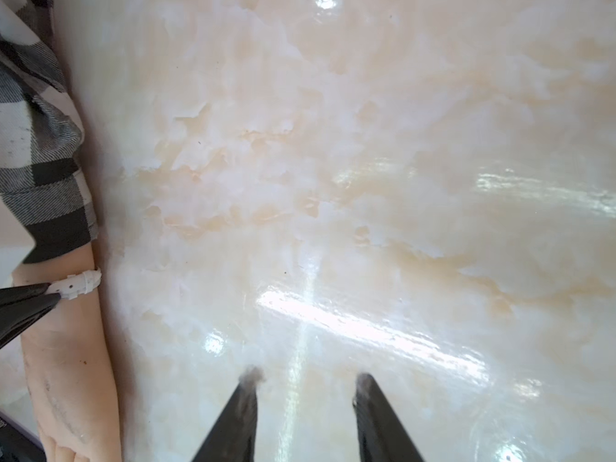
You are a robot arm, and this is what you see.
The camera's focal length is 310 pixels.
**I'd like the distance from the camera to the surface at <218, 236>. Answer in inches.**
7.1

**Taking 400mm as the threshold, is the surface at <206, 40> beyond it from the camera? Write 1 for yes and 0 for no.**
0

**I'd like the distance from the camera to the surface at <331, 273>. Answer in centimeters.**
15.8

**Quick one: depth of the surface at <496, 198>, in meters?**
0.128

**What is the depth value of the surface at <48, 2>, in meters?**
0.204

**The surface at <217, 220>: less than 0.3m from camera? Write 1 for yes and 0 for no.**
1

